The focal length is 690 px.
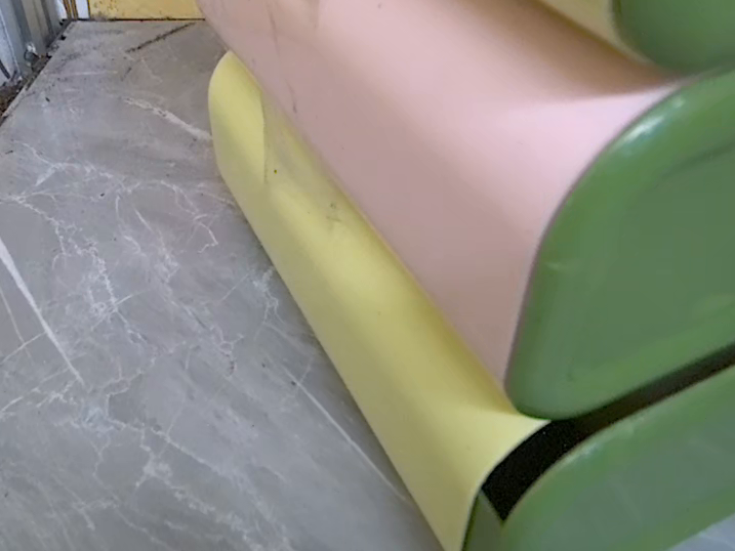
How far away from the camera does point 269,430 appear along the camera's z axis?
243 millimetres

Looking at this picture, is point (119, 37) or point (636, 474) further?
point (119, 37)

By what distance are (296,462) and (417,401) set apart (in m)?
0.07

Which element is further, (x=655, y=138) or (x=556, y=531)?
(x=556, y=531)

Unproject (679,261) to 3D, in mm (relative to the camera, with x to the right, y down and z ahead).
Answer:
(52, -3, 135)

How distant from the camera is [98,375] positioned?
25.2 cm

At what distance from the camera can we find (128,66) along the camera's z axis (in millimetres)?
419

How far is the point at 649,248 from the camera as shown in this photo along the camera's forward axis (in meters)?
0.13

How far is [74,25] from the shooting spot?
490 millimetres

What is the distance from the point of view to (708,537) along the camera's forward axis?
23.0cm

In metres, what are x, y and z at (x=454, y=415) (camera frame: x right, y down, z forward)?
(0.018, 0.030, 0.172)

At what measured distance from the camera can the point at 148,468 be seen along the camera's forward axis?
0.23 m

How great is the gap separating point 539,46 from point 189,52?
0.36 m

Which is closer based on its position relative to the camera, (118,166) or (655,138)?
(655,138)

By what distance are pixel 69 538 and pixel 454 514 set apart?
0.394 feet

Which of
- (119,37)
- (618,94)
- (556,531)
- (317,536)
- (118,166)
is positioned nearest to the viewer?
(618,94)

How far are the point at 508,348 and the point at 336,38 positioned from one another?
73 millimetres

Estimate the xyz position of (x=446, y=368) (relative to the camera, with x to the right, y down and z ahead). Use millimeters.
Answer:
(17, 20, 172)

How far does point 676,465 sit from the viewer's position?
182mm

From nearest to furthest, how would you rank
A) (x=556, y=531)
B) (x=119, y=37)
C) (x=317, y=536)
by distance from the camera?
(x=556, y=531)
(x=317, y=536)
(x=119, y=37)

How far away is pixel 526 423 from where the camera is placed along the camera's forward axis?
0.526ft

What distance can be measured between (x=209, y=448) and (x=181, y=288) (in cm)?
7.6
